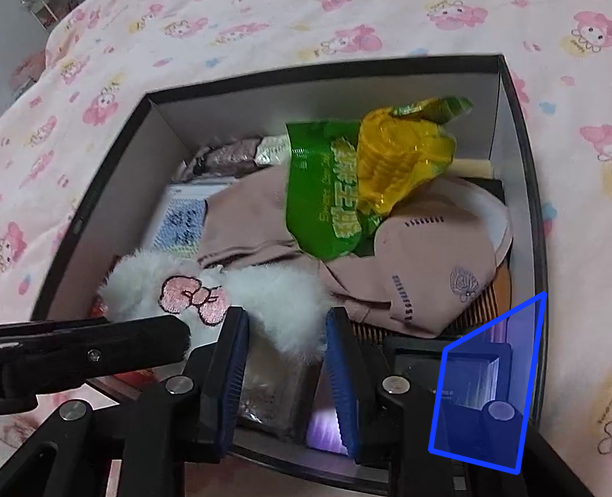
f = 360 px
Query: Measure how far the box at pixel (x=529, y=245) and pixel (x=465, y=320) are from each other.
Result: Roughly 5.5 cm.
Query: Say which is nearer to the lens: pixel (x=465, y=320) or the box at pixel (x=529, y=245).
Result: Should be the box at pixel (x=529, y=245).
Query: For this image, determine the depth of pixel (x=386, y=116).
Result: It's 19.8 cm away.
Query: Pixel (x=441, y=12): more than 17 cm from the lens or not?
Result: Yes
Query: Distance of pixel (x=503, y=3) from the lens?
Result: Somewhere near 33.1 cm.
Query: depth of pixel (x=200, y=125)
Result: 29.9 cm.
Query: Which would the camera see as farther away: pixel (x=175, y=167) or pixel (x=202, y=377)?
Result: Looks like pixel (x=175, y=167).
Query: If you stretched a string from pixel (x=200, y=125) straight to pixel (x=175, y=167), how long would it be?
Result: Around 5.2 cm.
